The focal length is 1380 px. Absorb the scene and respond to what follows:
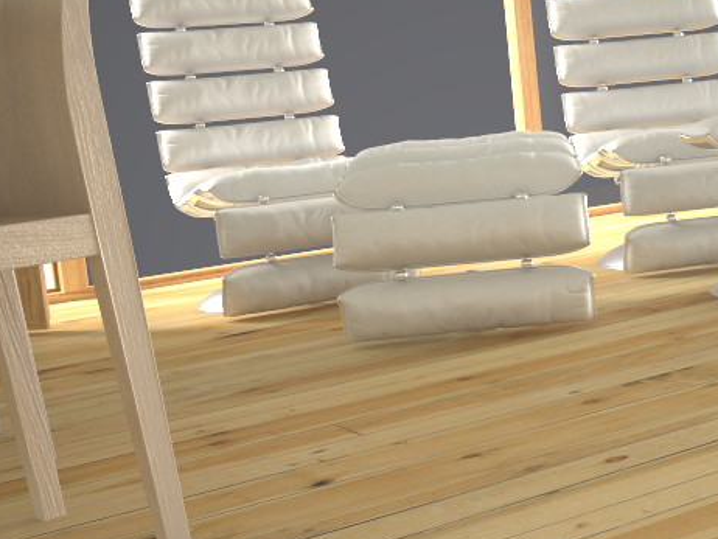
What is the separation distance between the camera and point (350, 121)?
5.08 m

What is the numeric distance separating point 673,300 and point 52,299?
2.17 m

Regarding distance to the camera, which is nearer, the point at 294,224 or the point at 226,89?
the point at 294,224

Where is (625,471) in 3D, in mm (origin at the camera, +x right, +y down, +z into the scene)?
(367, 280, 1876)

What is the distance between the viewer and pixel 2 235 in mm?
1591

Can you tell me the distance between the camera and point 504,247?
300 cm

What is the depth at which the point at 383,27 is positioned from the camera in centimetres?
512

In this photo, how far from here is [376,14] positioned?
5113 millimetres

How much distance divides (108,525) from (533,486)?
582 mm

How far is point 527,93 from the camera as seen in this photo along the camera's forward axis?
543 cm

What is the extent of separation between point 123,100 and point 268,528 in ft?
10.0

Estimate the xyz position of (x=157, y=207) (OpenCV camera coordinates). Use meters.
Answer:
(-0.67, -0.21, 4.75)

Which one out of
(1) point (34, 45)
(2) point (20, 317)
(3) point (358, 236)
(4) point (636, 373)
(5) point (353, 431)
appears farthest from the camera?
(3) point (358, 236)

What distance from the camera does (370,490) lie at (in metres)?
1.95

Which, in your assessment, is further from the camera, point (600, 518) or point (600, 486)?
point (600, 486)

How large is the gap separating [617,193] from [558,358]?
309 centimetres

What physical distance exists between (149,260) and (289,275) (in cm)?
114

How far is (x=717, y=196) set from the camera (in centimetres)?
364

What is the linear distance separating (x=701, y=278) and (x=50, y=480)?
208 cm

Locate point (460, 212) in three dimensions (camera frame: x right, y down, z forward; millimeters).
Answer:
(224, -126, 3020)

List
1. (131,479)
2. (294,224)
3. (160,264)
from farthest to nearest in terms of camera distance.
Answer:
(160,264), (294,224), (131,479)

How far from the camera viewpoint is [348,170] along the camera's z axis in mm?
3303

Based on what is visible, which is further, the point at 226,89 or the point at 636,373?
the point at 226,89
